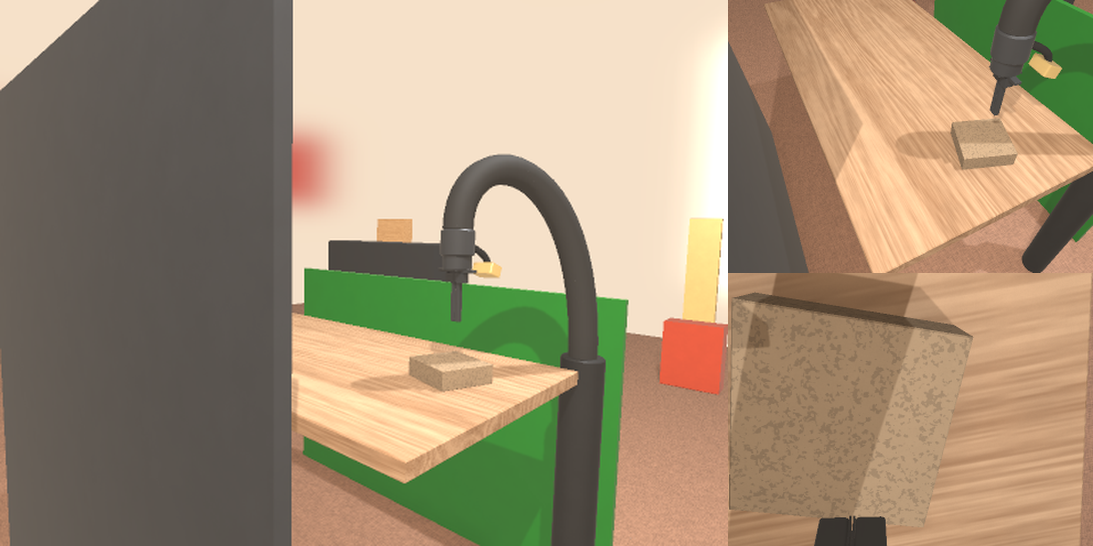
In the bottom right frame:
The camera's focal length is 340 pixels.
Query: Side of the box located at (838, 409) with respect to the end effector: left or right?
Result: To grasp the box located at (838, 409), the jaws have to slide left.
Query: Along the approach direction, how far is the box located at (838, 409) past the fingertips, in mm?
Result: Measured along the approach axis, the fingertips are short of the box located at (838, 409) by 77 mm.
